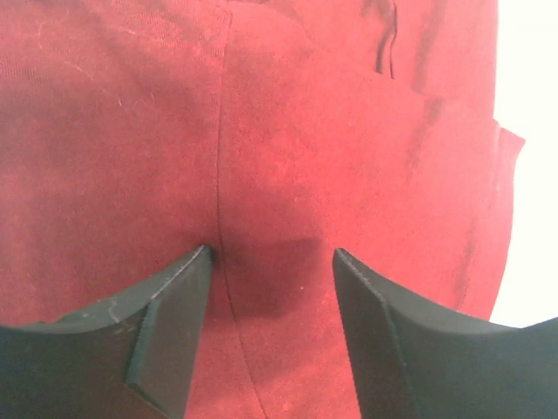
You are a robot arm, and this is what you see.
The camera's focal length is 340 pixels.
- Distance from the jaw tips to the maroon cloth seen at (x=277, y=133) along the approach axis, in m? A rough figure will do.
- Approx. 0.04 metres.
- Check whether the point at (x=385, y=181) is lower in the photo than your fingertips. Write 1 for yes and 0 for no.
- 0.
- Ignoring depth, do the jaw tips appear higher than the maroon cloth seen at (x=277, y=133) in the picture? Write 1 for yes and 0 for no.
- 0.
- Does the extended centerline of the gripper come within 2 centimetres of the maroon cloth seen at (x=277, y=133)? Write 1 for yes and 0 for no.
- 0
